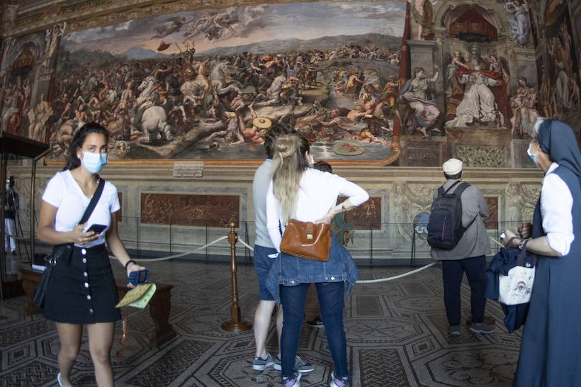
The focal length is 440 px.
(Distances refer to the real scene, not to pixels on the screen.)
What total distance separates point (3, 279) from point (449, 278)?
225 inches

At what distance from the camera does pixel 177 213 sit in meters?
12.6

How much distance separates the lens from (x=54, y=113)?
14.8m

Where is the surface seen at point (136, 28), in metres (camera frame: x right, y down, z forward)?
(-4.41, -4.90, 13.70)

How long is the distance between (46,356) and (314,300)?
2.78 metres

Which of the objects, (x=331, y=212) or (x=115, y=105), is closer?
(x=331, y=212)

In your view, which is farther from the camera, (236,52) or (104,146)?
(236,52)

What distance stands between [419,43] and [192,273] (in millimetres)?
7981

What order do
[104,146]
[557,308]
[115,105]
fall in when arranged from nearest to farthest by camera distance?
[557,308]
[104,146]
[115,105]

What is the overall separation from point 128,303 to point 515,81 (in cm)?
1135

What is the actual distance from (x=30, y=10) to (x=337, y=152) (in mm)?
11436

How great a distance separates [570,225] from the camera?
1.78m

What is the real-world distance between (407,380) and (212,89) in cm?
1064

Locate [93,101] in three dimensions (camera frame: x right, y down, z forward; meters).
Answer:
(-5.64, -2.76, 14.08)

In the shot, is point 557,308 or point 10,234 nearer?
point 557,308

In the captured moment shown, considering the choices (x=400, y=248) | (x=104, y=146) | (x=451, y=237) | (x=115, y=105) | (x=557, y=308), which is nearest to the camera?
(x=557, y=308)

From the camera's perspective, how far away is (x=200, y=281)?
316 inches

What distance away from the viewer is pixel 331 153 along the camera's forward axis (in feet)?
37.4

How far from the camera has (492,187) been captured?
10724 millimetres

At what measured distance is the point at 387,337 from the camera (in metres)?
4.38

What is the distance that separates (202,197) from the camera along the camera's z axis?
1239 centimetres

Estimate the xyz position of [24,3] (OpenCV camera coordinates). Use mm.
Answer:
(-8471, -6267, 15775)

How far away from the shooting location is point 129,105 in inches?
530
